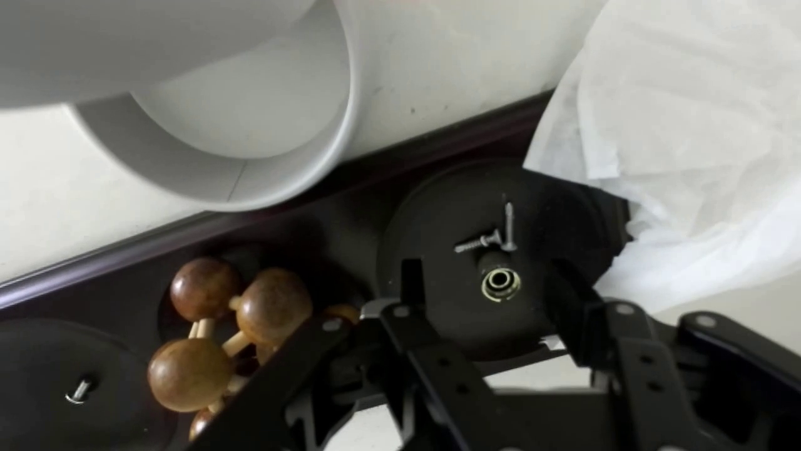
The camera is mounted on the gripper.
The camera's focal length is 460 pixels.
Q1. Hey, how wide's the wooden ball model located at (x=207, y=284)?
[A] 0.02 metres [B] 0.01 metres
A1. [A]

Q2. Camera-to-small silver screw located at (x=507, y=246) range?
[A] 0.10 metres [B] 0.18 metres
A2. [B]

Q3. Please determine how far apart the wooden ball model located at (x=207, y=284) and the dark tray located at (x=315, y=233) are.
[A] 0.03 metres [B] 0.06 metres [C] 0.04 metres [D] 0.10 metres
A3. [C]

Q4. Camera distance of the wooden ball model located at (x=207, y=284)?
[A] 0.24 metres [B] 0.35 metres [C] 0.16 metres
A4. [C]

